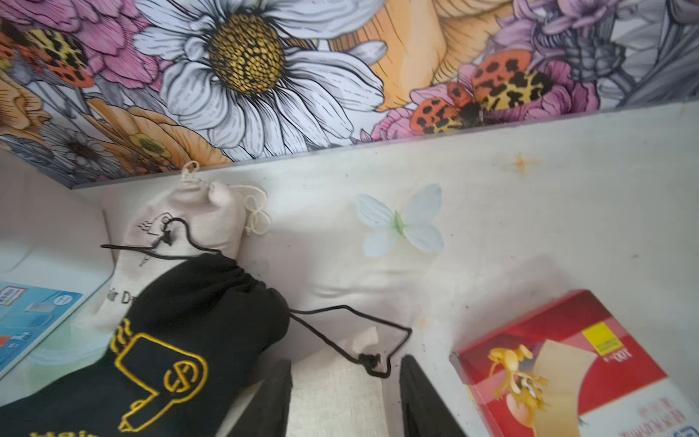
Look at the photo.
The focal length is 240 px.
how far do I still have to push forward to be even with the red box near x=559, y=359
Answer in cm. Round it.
Projected onto the approach axis, the distance from the fingertips to the red box near x=559, y=359 comes to 5cm.

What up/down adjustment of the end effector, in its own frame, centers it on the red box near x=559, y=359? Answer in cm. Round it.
The gripper's vertical error to the red box near x=559, y=359, expressed in its own frame, is 6cm down.

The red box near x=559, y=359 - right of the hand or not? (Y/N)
Y

